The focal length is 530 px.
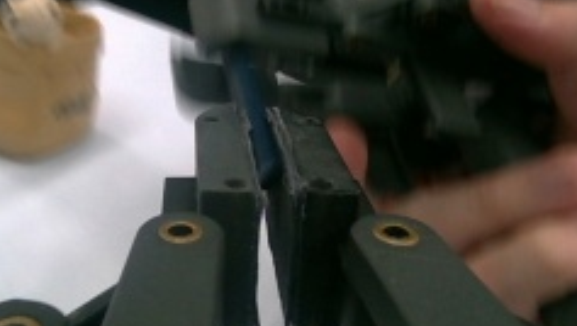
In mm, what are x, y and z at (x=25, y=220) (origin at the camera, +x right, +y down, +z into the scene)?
(-139, 31, 263)

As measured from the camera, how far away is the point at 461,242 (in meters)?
0.180

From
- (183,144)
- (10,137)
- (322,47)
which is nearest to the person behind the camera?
(322,47)

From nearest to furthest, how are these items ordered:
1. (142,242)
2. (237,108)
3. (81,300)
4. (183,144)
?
(142,242) → (237,108) → (81,300) → (183,144)

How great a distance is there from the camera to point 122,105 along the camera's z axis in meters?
0.397

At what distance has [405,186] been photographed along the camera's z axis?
189mm

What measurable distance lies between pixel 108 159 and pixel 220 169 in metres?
0.265

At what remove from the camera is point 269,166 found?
98 mm

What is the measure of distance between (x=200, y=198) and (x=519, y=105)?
0.146 m

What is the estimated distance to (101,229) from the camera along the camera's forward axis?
10.78 inches

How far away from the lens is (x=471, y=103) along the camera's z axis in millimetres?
193

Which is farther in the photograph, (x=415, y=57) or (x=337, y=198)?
(x=415, y=57)

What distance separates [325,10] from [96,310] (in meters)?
0.128

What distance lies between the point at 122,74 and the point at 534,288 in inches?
14.53

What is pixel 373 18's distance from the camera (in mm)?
175

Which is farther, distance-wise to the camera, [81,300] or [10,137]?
[10,137]

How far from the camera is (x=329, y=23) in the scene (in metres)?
0.168

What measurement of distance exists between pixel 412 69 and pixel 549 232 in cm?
6.2

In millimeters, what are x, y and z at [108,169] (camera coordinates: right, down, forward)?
(-114, 4, 322)

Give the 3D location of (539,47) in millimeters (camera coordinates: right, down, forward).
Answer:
(71, -34, 165)

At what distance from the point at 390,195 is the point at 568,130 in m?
0.060

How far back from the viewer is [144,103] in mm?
411

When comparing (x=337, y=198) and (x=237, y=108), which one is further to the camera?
(x=237, y=108)
